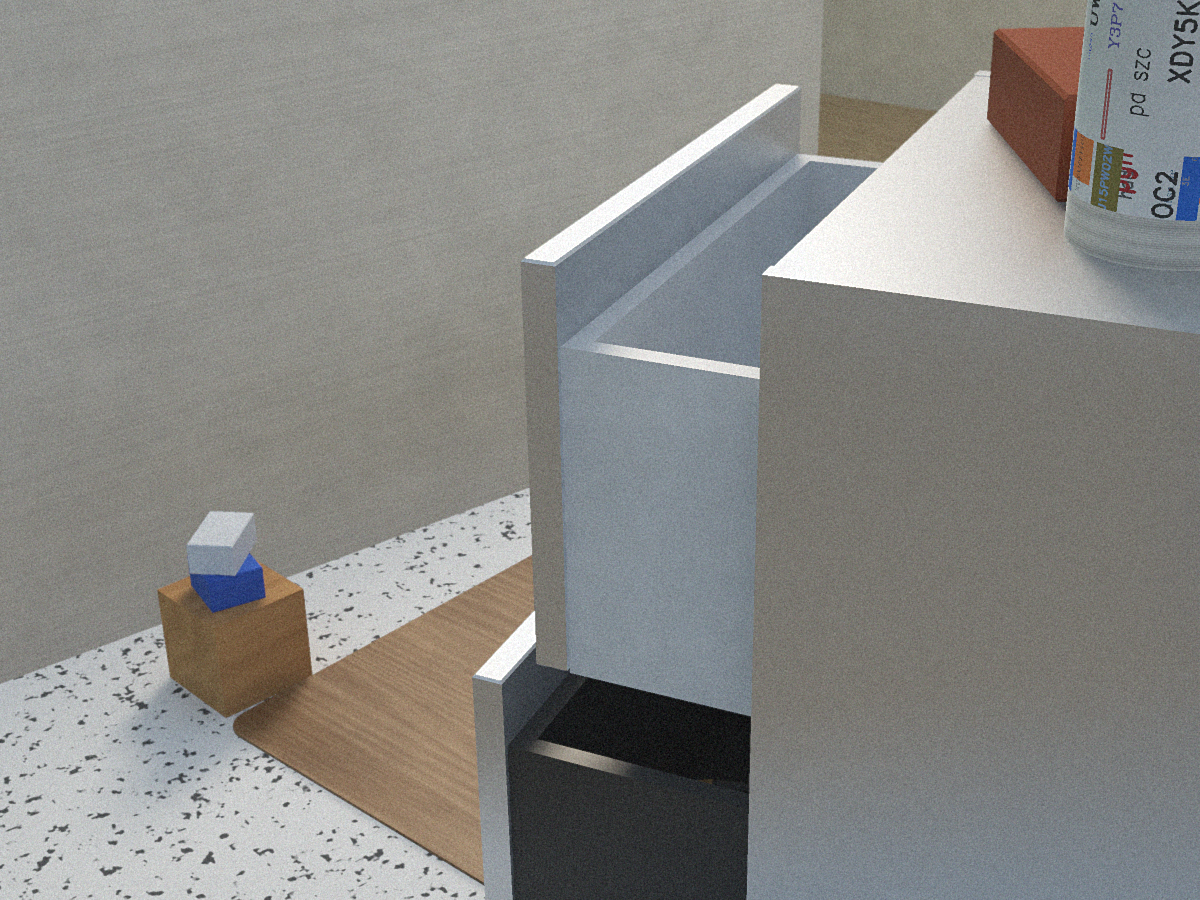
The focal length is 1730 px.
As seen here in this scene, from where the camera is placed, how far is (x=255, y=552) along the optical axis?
1.211 meters

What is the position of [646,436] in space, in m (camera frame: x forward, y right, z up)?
(0.551, 0.015, 0.004)

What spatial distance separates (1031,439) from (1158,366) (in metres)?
0.041

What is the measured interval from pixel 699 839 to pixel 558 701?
0.263 feet

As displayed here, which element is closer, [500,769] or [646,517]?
[646,517]

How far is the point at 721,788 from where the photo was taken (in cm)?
60.6

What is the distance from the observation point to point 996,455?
48.8 centimetres

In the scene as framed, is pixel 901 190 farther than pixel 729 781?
No

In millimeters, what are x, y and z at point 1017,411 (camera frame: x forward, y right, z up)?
(480, 116, 11)

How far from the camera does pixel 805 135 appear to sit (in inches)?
55.88

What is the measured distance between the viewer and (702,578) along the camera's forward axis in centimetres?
56.4

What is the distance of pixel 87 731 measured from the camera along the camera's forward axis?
2.864 ft

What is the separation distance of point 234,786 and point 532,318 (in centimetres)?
37.9

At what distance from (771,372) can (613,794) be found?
18.9 centimetres

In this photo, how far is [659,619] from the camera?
0.579 meters

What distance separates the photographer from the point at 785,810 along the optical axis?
57.2cm

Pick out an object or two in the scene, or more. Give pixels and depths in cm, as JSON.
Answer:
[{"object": "block", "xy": [236, 643], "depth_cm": 87.1}]

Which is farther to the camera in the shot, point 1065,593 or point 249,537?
point 249,537
